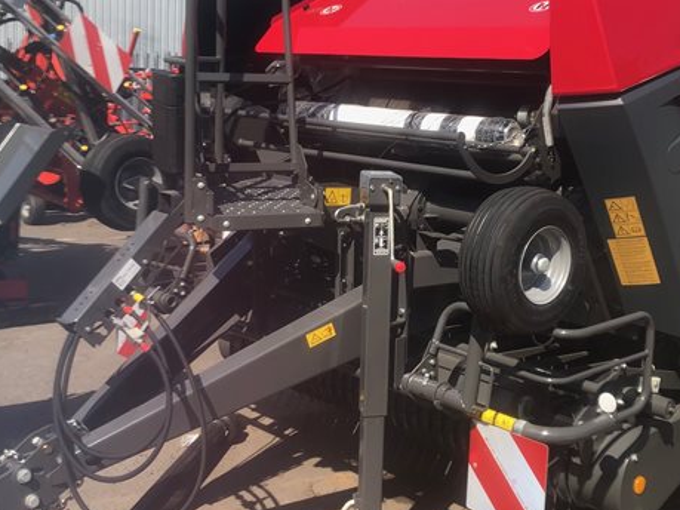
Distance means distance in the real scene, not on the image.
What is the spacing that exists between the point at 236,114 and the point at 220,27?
619 millimetres

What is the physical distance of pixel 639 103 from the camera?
9.21ft

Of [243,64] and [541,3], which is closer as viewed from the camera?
[541,3]

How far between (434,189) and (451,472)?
1.33m

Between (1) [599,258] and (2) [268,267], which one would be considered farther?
(2) [268,267]

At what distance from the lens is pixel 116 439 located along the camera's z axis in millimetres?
3244

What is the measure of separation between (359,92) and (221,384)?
133cm

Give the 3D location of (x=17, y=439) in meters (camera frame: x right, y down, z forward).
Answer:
(-1.44, 0.82, 4.58)

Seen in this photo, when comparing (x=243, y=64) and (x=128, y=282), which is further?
(x=243, y=64)

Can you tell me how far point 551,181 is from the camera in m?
3.15

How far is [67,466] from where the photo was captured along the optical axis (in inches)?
126

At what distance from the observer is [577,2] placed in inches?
107

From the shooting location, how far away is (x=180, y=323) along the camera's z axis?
4019 mm

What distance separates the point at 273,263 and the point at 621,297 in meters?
1.54

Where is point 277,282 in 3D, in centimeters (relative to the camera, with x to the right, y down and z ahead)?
(-26, 11, 421)

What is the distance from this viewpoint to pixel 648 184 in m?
2.89

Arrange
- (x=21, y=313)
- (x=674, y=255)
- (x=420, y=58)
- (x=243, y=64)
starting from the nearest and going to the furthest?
(x=674, y=255)
(x=420, y=58)
(x=243, y=64)
(x=21, y=313)

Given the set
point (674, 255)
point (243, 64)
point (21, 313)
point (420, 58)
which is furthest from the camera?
point (21, 313)

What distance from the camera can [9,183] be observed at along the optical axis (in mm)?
4520

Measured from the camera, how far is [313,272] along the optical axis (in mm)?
4210

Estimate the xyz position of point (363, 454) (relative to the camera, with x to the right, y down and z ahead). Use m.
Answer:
(0.08, 0.65, 3.29)

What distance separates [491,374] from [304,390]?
158cm

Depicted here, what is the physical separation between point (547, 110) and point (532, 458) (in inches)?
41.3
